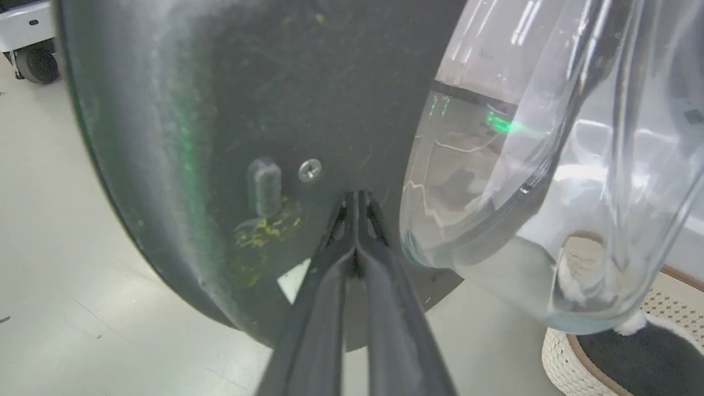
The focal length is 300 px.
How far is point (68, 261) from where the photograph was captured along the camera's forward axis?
61.4cm

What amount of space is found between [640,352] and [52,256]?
1049 mm

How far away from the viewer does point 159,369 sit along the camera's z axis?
1.826 feet

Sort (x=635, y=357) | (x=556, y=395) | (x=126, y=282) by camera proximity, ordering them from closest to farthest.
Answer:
(x=635, y=357) → (x=556, y=395) → (x=126, y=282)

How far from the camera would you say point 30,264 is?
0.60 meters

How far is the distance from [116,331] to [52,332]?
13.7 centimetres

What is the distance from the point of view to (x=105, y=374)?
55.0cm

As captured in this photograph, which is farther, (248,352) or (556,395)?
(248,352)

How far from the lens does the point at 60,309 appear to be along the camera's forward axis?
2.074ft

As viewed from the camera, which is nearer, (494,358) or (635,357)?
(635,357)

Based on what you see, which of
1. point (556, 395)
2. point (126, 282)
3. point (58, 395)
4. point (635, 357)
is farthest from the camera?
point (126, 282)

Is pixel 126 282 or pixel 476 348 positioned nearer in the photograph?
pixel 476 348

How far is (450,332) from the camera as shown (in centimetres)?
55.1

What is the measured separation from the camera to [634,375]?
0.40 metres

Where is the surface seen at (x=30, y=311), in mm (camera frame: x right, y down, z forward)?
(-658, 234, 610)

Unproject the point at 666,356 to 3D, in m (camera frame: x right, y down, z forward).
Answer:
(0.435, 0.221, 0.383)

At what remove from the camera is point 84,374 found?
1.803 ft

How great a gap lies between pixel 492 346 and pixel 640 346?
212mm

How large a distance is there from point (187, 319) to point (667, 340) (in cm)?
80.5

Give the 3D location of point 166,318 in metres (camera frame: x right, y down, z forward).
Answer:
(-0.375, 0.243, 0.622)

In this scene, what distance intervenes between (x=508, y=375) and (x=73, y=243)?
85.8 centimetres

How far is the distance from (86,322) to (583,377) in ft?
2.88

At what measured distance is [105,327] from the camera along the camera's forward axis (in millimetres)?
607
